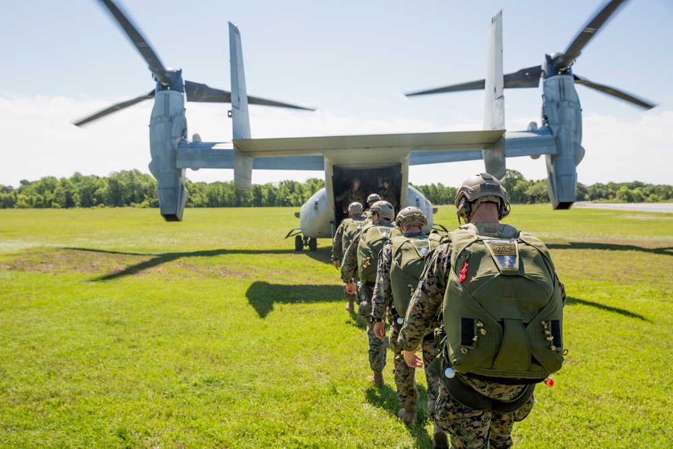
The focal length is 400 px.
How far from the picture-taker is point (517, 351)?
84.3 inches

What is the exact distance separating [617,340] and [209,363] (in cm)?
614

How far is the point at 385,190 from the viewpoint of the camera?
37.4 feet

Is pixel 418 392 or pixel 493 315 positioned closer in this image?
pixel 493 315

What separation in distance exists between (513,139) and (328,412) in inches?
491

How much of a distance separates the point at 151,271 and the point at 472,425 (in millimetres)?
11550

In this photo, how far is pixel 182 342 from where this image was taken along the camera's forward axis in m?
6.22

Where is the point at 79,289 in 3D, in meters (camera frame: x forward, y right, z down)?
(9.63, -6.19, 1.57)

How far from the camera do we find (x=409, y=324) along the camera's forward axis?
277cm

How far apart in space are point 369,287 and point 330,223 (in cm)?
919

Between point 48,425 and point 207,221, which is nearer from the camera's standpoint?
point 48,425

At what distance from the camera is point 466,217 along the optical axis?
2.81 metres

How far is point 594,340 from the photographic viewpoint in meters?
6.19

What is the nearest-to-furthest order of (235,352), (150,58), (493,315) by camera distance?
(493,315)
(235,352)
(150,58)

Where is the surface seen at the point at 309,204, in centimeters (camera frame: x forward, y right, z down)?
(1449, -99, -73)

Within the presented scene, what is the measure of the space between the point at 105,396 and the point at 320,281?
22.0 ft

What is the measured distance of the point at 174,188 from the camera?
43.5 feet

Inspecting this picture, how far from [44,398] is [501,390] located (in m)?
4.87

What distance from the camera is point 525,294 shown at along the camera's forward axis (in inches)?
85.5

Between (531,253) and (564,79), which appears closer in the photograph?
(531,253)

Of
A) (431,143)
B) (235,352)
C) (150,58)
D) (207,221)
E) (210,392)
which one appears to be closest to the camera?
(210,392)

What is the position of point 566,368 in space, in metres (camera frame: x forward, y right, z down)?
(5.27, 3.02, 1.89)

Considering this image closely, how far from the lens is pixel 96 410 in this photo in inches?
168
